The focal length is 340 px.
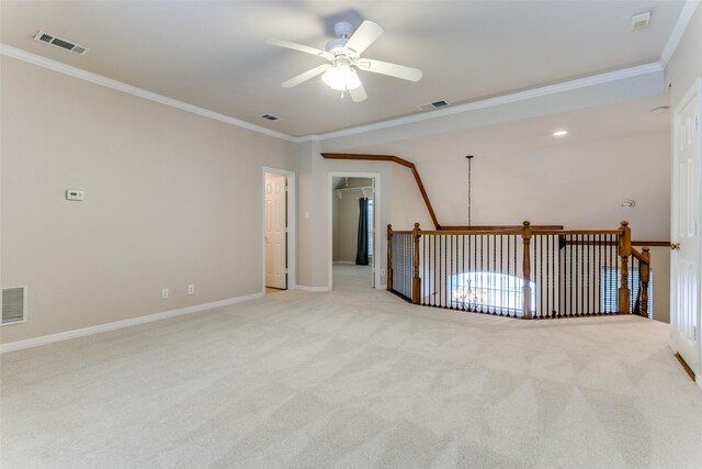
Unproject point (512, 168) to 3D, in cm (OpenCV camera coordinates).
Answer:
(284, -115, 596)

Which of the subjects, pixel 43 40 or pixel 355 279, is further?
pixel 355 279

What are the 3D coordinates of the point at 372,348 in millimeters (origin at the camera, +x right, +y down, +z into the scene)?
(194, 1033, 3078)

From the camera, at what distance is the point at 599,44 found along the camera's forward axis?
291cm

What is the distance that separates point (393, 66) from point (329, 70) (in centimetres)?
52

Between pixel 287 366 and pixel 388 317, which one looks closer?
pixel 287 366

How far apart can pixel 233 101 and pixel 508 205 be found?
17.2ft

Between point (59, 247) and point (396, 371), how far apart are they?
3.41m

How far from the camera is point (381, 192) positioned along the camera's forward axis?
20.0ft

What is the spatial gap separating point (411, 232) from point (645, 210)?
394cm

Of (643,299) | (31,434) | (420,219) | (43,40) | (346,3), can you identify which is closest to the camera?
(31,434)

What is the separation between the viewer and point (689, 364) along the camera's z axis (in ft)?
8.29

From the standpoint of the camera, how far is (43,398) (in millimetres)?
2195

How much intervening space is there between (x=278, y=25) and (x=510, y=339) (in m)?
3.45

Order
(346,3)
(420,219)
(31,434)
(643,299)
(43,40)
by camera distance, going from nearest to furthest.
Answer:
1. (31,434)
2. (346,3)
3. (43,40)
4. (643,299)
5. (420,219)

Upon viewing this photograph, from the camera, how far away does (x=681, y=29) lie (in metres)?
2.63

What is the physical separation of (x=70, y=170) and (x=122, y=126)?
2.37 ft

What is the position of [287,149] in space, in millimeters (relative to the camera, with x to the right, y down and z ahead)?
(-1086, -1454, 5852)

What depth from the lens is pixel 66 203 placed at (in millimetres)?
3387

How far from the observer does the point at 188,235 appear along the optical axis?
4.44m

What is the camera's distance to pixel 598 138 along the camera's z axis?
4.81 m

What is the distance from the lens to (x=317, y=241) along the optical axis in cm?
588

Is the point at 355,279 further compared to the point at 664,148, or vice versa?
the point at 355,279
